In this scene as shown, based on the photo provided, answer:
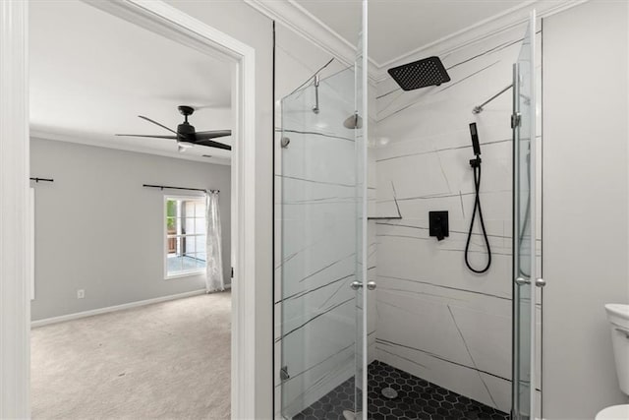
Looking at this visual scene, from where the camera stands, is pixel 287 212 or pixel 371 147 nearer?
pixel 287 212

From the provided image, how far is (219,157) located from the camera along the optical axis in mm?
5637

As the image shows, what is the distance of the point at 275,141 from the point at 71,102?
106 inches

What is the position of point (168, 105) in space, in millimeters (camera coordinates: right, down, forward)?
(-1517, -1083, 3205)

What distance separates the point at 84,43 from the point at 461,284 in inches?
119

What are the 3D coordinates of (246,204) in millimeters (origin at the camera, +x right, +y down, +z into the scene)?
(-350, -30, 1582)

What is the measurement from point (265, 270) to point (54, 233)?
13.1ft

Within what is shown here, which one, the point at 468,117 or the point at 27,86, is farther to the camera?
the point at 468,117

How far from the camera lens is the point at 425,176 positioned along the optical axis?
231 cm

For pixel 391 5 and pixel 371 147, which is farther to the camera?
pixel 371 147

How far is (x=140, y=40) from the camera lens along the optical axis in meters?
2.03

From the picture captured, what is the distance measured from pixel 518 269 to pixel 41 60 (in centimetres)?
336

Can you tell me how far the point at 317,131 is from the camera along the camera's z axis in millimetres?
1605

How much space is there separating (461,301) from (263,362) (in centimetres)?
139

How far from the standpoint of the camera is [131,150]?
15.7ft

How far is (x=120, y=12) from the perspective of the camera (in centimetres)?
122

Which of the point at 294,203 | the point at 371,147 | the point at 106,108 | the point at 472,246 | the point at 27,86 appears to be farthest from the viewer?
the point at 106,108

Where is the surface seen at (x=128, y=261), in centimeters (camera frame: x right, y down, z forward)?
(-286, 78, 473)

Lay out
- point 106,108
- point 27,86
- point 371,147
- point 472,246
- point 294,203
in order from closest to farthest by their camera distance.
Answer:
point 27,86 → point 294,203 → point 472,246 → point 371,147 → point 106,108

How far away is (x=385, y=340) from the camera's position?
2.54 meters

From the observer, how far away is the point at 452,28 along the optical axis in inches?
79.7

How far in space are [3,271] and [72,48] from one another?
1.86 meters

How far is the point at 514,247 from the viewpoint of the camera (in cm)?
160
